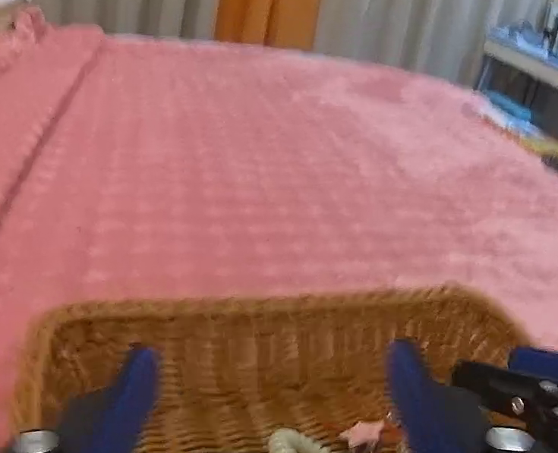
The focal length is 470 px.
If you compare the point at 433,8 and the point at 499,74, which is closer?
the point at 433,8

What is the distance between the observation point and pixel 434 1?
1.843m

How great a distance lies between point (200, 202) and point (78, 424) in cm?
37.7

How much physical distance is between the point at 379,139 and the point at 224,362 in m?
0.549

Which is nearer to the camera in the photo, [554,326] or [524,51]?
[554,326]

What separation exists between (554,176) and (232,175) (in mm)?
642

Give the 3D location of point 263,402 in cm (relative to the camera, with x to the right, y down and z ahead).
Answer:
(-0.9, 10.2, 25.7)

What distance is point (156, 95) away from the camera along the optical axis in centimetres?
72.7

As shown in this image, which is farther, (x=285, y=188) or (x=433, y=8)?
(x=433, y=8)

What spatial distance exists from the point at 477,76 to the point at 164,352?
2.294m

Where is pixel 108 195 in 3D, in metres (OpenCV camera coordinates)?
(-0.165, -0.030, 0.431)

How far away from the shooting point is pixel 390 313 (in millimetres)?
275

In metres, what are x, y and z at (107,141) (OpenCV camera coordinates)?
(-0.210, -0.105, 0.540)

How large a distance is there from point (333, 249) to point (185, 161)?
0.693 feet

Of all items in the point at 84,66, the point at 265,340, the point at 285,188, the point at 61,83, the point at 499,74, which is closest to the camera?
the point at 265,340

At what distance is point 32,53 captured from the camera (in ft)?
2.703

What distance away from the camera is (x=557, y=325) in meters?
0.373

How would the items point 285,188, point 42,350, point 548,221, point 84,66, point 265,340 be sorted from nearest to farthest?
1. point 42,350
2. point 265,340
3. point 285,188
4. point 548,221
5. point 84,66

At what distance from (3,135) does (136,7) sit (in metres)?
1.370

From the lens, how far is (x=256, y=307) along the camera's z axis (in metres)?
0.249

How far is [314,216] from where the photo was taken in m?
0.464

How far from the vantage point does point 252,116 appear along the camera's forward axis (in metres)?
0.707

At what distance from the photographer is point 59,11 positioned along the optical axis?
154.7cm
